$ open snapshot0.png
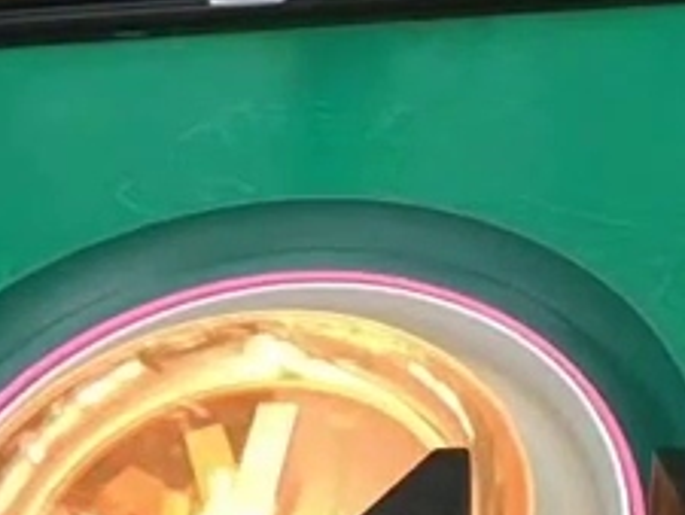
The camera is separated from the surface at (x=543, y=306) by 32.4 centimetres.
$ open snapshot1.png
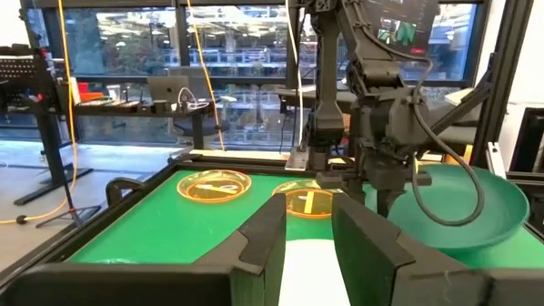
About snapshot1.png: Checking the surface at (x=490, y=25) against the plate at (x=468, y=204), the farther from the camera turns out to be the surface at (x=490, y=25).
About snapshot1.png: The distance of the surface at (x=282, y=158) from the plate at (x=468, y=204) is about 43.7 centimetres.
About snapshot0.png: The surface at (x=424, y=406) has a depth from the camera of 29.3 centimetres.
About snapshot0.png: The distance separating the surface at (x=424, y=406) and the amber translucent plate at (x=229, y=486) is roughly 6.1 centimetres.
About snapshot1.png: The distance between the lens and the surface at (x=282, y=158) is 79.0 centimetres.
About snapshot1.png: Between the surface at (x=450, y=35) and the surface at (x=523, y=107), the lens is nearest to the surface at (x=523, y=107).
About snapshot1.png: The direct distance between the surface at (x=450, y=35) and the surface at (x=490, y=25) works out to 32.6 centimetres.
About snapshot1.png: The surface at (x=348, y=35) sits 50.6 centimetres from the camera.
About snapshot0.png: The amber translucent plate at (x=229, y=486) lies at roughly 28.8 centimetres from the camera.
